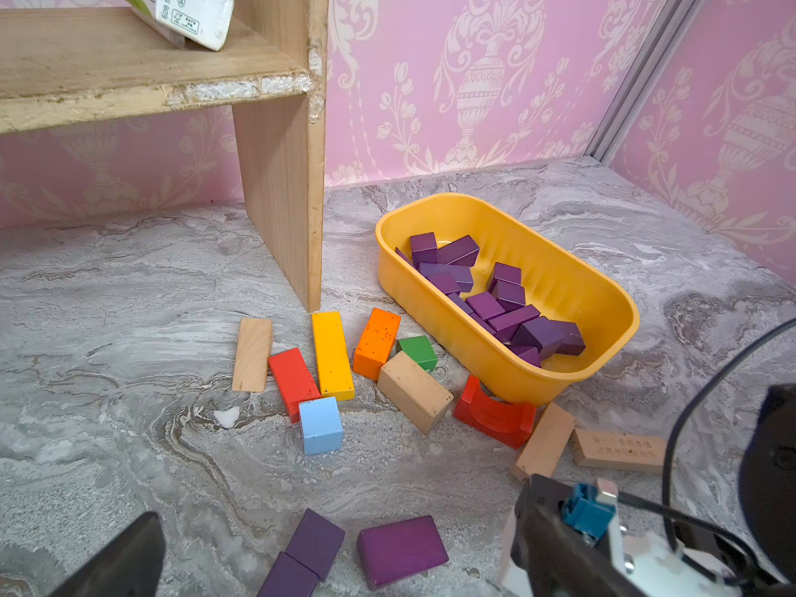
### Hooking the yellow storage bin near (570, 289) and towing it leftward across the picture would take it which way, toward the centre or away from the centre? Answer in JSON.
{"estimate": "toward the centre"}

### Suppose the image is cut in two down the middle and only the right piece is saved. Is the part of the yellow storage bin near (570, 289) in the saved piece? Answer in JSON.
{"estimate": "yes"}

